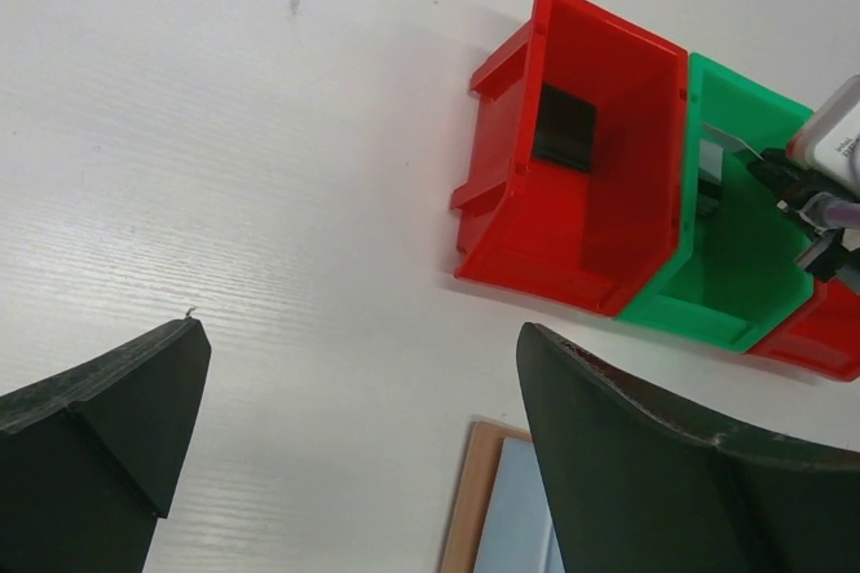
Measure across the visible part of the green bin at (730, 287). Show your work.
True size ≈ 18.1 cm
Edges: (705, 341), (774, 92)
Size in the image = √((774 - 705)² + (341 - 92)²) = 258 px
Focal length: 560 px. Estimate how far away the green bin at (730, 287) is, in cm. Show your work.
Distance = focal length · true size / size in the image = 560 · 18.1 / 258 = 39.3 cm
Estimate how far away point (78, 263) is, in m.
0.29
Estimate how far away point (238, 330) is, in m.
0.32
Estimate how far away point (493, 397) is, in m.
0.36
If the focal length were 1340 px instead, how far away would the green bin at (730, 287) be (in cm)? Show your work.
Distance = focal length · true size / size in the image = 1340 · 18.1 / 258 = 94.0 cm
